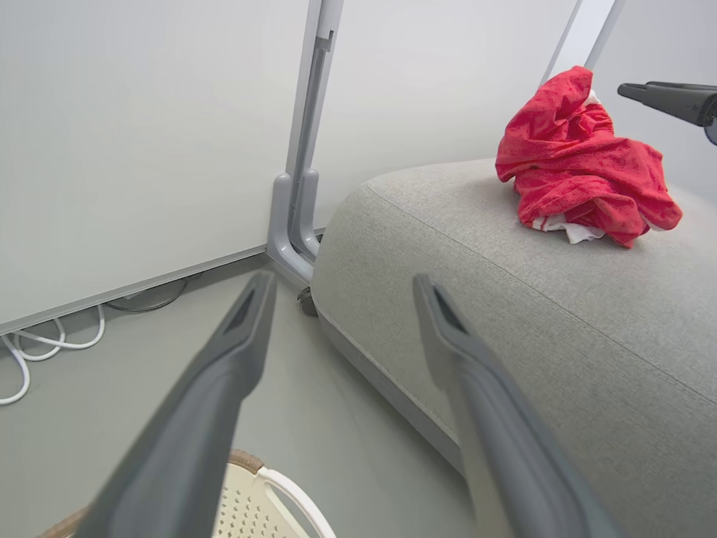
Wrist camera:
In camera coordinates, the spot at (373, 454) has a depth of 54.7 centimetres.
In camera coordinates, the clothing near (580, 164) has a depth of 40.0 centimetres.
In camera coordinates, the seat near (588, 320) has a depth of 34.6 centimetres.
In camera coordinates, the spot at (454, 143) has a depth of 114.9 centimetres.
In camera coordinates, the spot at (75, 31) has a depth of 37.8 centimetres.
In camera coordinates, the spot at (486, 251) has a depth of 41.0 centimetres.
